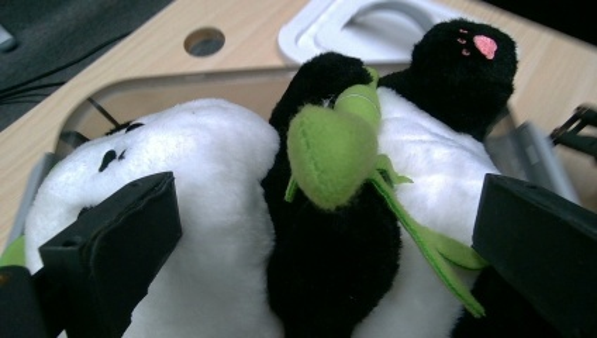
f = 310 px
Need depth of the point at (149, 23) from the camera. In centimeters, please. 38.0 centimeters
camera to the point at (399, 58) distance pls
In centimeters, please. 33.5 centimeters
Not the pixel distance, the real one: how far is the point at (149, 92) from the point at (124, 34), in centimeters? 136.9 centimeters
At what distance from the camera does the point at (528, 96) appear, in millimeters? 320 millimeters
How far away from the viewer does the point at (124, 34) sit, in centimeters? 126.8 centimeters
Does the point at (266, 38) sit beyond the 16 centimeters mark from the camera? yes
